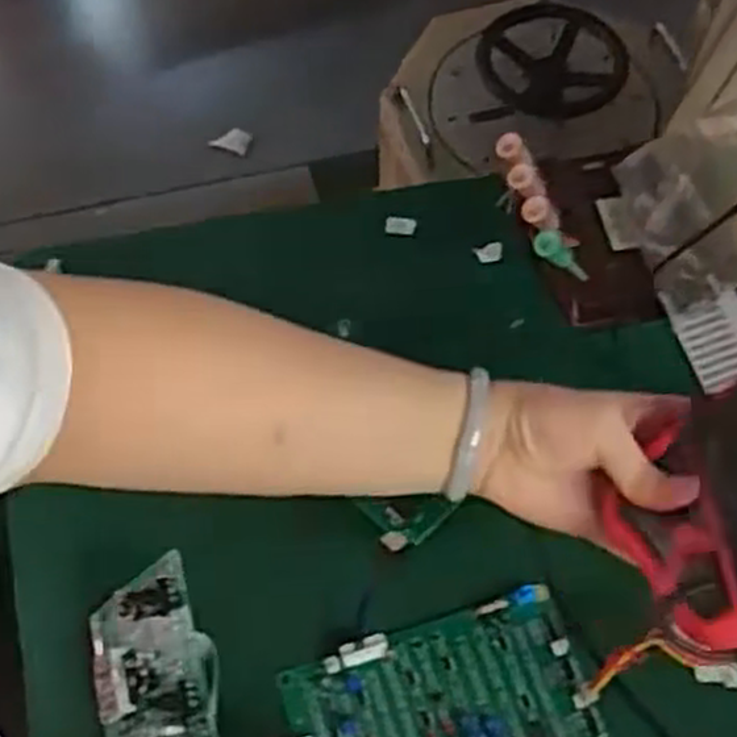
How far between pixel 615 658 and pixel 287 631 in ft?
0.694

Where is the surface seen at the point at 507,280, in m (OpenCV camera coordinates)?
(0.106, -0.067, 0.771)

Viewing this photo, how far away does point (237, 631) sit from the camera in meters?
0.666

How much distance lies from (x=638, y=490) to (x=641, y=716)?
19.8 centimetres

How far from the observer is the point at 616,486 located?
481 millimetres

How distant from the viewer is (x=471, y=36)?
1.171 meters

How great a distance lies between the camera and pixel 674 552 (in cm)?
45.3

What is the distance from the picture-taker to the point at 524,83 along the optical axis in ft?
3.570

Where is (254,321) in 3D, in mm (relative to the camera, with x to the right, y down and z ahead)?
(-50, -21, 452)

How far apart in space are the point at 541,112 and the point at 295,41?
1093mm

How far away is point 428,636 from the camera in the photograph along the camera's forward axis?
0.633m

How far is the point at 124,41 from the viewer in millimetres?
2200

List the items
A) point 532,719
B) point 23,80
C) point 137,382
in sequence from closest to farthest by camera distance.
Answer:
point 137,382, point 532,719, point 23,80

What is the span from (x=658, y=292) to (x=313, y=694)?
36.4 cm

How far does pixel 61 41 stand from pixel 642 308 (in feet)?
6.196

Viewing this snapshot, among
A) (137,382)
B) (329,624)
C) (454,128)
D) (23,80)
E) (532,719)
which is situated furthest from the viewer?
(23,80)

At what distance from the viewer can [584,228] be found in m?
0.768

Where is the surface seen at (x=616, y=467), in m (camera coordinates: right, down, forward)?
(0.117, 0.047, 0.479)

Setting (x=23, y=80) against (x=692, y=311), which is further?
(x=23, y=80)

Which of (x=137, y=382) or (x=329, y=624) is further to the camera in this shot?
(x=329, y=624)

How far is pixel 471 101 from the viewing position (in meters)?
1.148

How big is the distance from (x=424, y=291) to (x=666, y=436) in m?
0.325

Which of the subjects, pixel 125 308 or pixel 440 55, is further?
pixel 440 55
